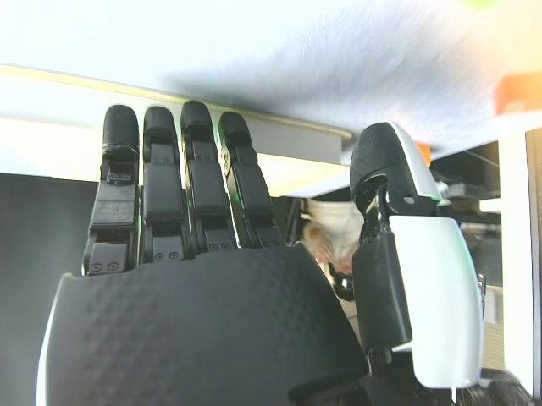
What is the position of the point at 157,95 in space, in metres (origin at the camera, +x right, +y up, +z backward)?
(-0.070, 0.075, -0.160)

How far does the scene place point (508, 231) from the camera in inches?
18.44

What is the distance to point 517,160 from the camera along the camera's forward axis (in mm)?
425

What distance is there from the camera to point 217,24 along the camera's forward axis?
0.109 metres

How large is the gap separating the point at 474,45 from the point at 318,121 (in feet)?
0.340

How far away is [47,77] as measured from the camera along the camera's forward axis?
0.457 feet

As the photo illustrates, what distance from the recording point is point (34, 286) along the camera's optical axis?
46.2 centimetres

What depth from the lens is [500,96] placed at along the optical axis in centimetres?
15.9

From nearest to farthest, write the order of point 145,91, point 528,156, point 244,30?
point 244,30
point 145,91
point 528,156

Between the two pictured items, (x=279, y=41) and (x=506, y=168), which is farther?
(x=506, y=168)

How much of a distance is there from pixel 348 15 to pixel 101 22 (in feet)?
0.333

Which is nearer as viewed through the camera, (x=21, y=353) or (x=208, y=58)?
(x=208, y=58)

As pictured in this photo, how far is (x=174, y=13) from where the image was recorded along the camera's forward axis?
0.341 ft

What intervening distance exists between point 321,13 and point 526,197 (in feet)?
1.563

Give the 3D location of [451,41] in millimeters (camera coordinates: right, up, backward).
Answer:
(80, 80, -116)

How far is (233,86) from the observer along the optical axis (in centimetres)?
15.7

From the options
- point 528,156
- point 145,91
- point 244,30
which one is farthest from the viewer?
point 528,156

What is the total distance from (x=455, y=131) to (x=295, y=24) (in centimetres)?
17.2

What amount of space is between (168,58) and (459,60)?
144 millimetres

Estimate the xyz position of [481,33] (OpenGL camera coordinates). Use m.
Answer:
(0.090, 0.081, -0.111)

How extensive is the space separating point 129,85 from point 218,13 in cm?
7.8

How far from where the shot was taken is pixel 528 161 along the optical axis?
0.393 meters

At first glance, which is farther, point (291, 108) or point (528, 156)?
point (528, 156)
